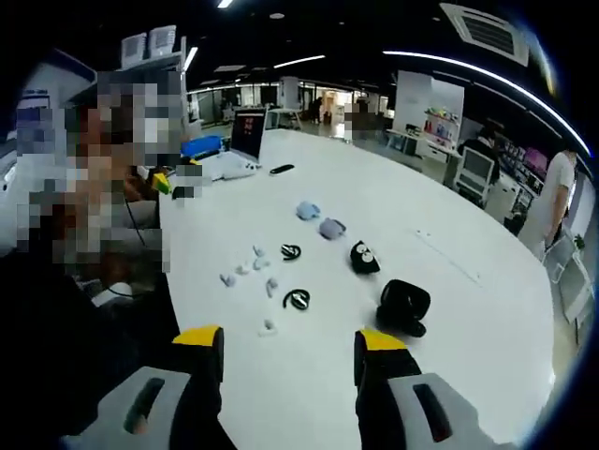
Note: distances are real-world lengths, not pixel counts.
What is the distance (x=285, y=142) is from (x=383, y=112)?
4.805m

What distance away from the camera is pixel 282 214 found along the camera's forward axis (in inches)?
20.44

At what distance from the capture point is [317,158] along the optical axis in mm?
901

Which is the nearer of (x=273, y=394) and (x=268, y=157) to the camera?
(x=273, y=394)

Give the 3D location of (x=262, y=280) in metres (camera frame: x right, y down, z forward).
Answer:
(-0.054, 0.079, 0.352)

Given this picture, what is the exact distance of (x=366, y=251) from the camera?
358mm

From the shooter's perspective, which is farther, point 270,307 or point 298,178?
point 298,178

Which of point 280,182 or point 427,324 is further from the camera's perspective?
point 280,182

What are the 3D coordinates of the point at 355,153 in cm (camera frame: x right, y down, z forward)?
(36.4, -48.6, 103.2)

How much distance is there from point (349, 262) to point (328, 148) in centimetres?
91.0

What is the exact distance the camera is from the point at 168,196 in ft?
2.062

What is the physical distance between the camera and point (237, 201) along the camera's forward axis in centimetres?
57.6

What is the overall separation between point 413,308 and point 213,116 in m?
6.141

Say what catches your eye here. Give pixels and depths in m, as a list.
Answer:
- open black case (404, 307): 0.275 m

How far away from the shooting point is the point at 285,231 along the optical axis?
1.523ft

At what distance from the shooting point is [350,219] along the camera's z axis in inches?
19.82

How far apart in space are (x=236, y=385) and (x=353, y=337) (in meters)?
0.185

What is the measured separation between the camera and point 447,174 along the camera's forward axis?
86.90 inches
